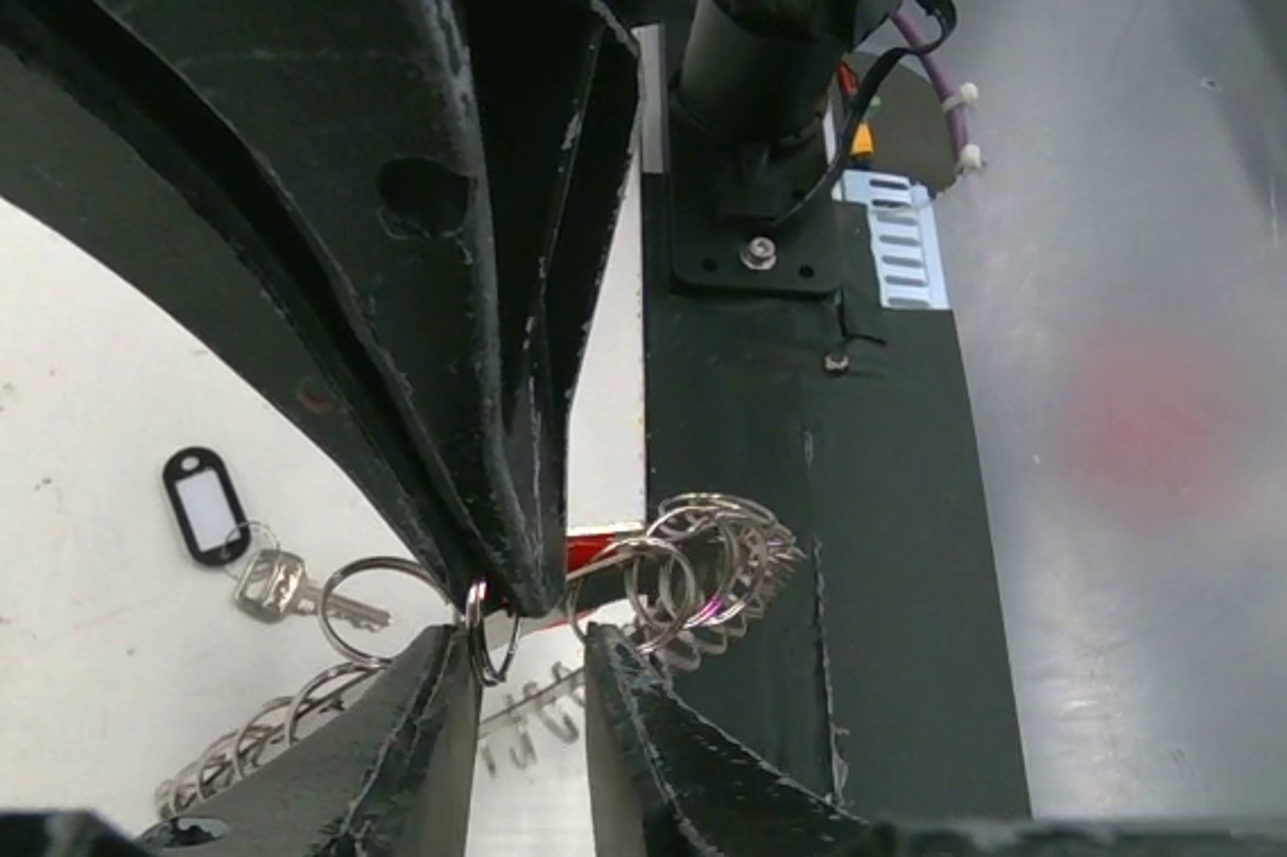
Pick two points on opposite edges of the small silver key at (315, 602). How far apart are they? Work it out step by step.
Physical size ≈ 5.0 cm
Edge pixels: (246, 573), (379, 630)
Size in the image = √((379 - 246)² + (630 - 573)²) = 145 px
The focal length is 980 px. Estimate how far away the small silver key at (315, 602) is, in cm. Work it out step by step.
Distance = focal length · physical size / size in the image = 980 · 5.0 / 145 = 33.8 cm
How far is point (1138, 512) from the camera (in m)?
0.374
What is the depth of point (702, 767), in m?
0.089
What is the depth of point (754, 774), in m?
0.089
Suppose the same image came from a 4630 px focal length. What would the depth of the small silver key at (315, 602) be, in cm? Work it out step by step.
Distance = focal length · physical size / size in the image = 4630 · 5.0 / 145 = 159.7 cm
